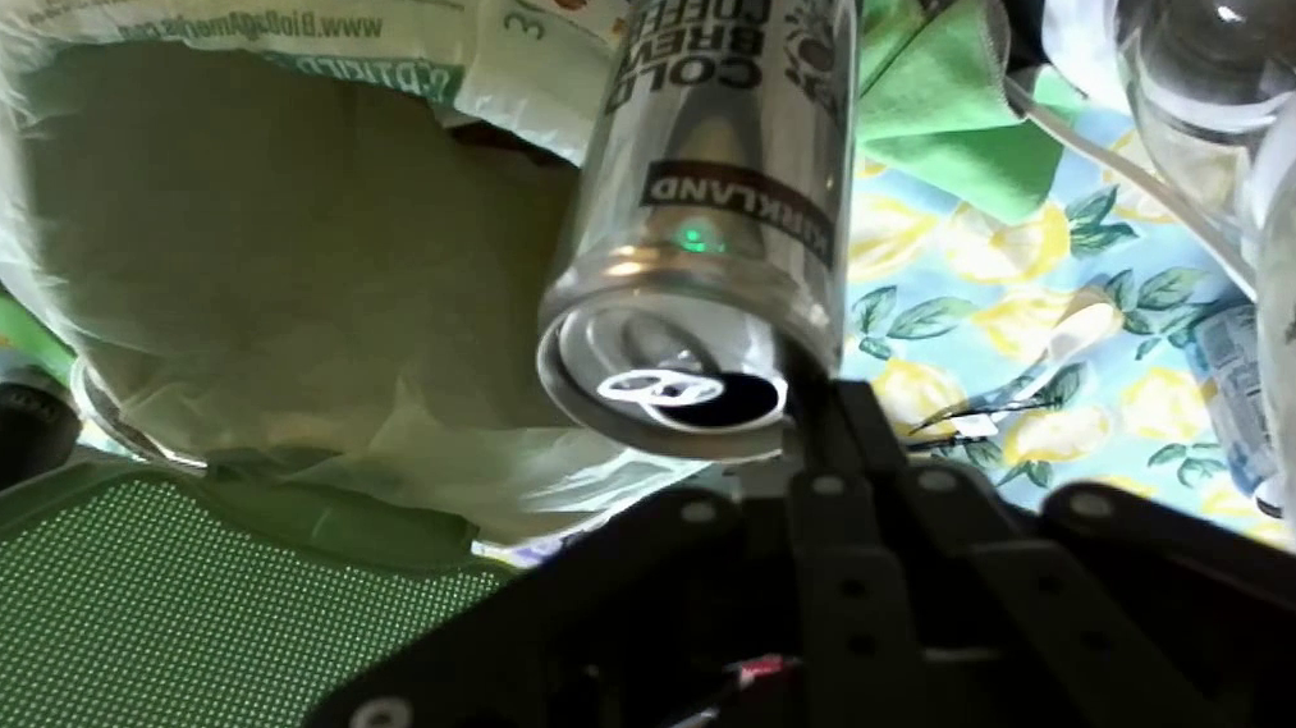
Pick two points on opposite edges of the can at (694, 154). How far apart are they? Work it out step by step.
Real size ≈ 5.0 cm
Endpoints: (591, 145), (850, 168)
Apparent size = √((850 − 591)² + (168 − 145)²) = 260 px
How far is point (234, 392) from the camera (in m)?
0.375
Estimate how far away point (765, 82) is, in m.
0.175
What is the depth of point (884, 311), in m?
0.605
